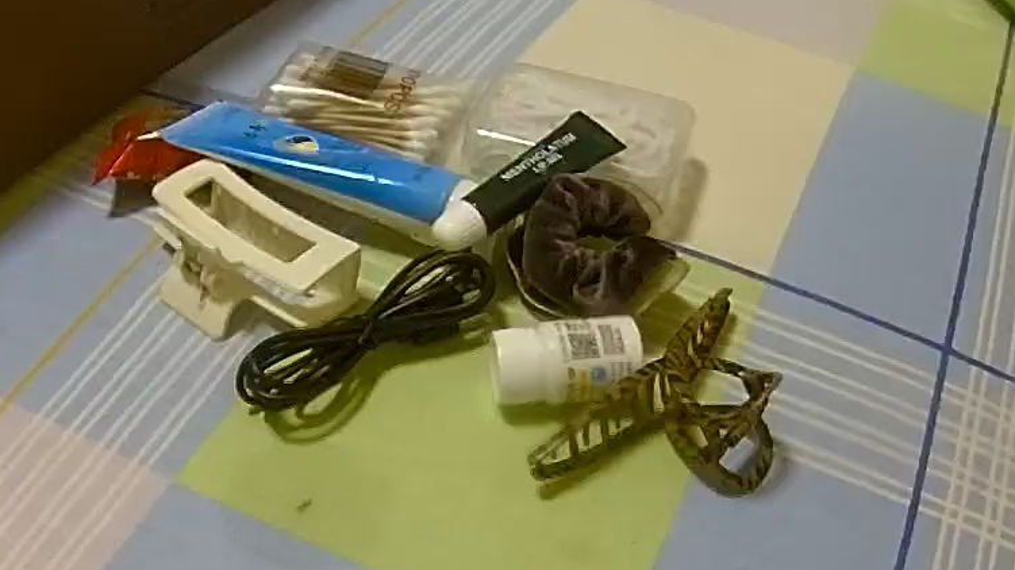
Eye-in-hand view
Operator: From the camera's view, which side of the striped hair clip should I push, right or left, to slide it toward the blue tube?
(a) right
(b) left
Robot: (a) right
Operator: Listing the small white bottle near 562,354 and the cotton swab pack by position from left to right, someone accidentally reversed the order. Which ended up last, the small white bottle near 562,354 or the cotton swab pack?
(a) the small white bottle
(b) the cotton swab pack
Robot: (b) the cotton swab pack
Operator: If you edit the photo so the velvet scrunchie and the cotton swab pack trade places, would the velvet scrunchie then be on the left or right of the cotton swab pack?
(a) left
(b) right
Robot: (a) left
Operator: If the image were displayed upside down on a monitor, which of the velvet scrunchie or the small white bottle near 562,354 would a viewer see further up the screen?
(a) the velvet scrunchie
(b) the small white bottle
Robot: (b) the small white bottle
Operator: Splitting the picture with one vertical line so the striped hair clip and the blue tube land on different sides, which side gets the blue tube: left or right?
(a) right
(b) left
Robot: (b) left
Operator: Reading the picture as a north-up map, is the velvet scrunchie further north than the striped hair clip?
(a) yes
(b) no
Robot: (a) yes
